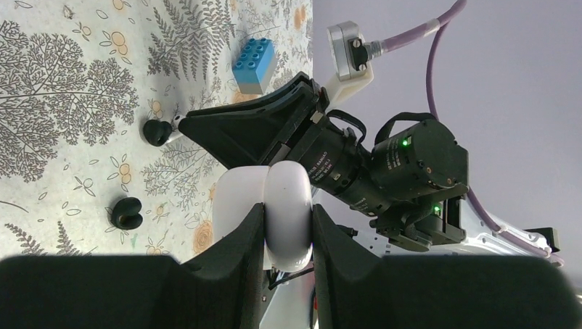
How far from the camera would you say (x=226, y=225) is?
148mm

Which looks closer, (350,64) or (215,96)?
(350,64)

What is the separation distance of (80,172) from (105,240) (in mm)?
58

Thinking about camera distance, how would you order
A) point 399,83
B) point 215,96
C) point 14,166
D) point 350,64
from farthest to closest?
point 399,83
point 215,96
point 350,64
point 14,166

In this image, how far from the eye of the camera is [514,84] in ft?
2.197

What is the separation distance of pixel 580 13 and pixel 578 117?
0.211 meters

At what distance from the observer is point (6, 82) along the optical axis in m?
0.165

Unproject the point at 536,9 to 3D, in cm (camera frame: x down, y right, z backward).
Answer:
(-30.7, 48.6, -60.7)

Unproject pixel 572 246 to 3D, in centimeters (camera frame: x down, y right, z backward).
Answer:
(21.0, 71.8, -77.6)

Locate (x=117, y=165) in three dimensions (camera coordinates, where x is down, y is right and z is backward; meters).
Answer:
(0.001, -0.131, -0.236)

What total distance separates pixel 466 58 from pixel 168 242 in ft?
2.304

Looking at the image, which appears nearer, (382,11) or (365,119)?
(382,11)

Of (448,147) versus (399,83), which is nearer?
(448,147)

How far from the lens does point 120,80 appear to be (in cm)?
23.2

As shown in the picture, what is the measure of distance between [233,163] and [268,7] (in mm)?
297

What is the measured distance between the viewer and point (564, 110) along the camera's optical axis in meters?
0.661

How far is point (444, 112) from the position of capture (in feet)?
2.423

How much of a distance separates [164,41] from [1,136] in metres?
0.145

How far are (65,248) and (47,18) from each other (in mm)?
141

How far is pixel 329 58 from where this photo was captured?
2.516 feet

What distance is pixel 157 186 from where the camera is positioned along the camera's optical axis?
281 millimetres

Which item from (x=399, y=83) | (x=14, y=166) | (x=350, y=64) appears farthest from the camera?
(x=399, y=83)

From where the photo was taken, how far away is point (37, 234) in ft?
0.610
